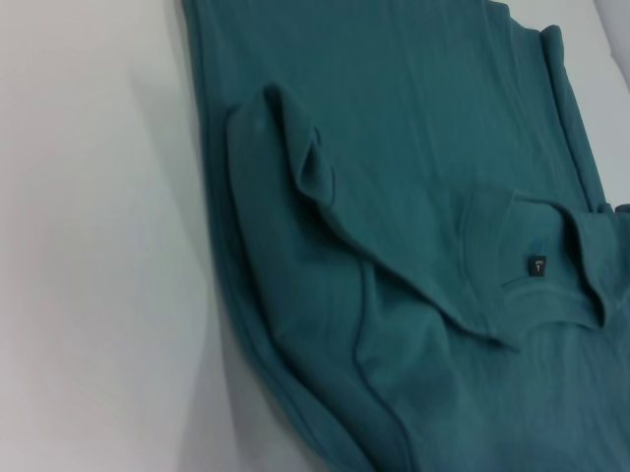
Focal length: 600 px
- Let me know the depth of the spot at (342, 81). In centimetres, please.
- It's roughly 33.8 centimeters from the lens.
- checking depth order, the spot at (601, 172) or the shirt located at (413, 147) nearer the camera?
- That's the shirt located at (413, 147).
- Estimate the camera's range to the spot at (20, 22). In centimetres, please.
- Depth: 21.3 centimeters.
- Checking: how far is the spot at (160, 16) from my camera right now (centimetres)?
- About 26.2 centimeters from the camera.
